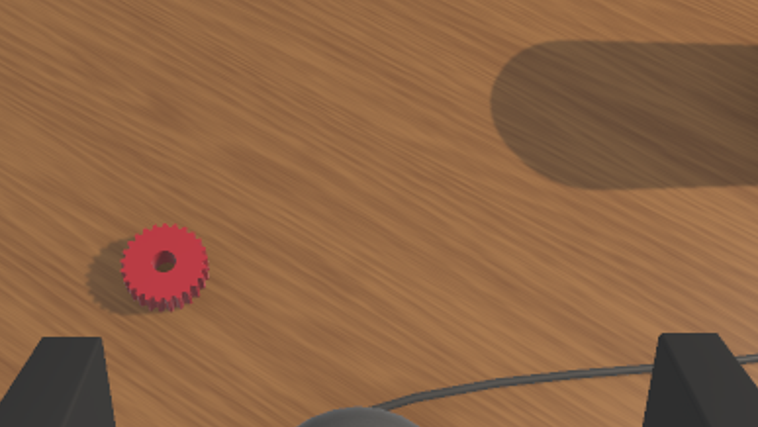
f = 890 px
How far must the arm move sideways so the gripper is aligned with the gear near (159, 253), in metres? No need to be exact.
0.08m to the left.
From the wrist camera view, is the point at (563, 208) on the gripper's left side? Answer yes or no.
no
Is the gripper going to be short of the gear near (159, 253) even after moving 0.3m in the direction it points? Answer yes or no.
no
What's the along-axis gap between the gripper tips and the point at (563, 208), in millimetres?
212mm from the fingertips.
